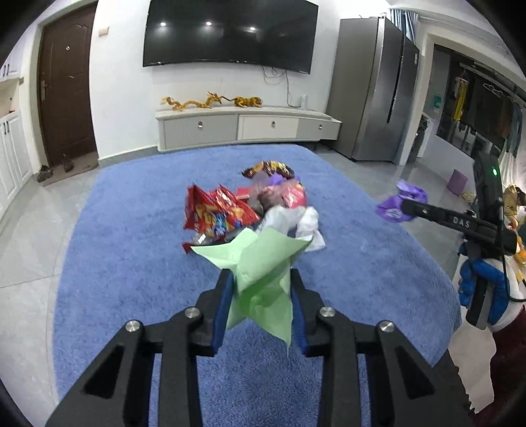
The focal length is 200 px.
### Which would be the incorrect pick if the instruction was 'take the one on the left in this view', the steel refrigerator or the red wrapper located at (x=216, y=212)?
The steel refrigerator

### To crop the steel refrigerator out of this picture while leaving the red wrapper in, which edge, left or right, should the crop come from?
Right

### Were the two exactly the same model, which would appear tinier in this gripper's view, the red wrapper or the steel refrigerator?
The steel refrigerator

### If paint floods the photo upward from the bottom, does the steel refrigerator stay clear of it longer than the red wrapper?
Yes

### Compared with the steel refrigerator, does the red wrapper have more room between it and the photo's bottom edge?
No

